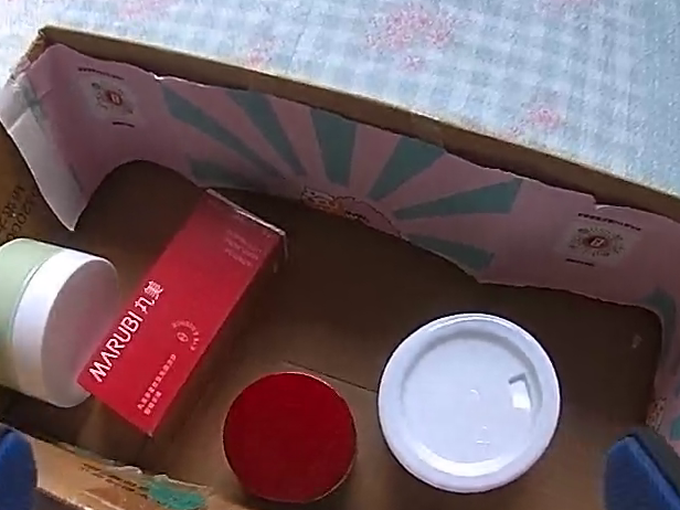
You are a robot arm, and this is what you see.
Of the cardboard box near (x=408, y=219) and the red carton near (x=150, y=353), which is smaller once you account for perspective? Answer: the red carton
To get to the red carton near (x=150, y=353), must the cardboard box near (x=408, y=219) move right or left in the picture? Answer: left
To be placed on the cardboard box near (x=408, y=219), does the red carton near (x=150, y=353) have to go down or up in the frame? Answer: up
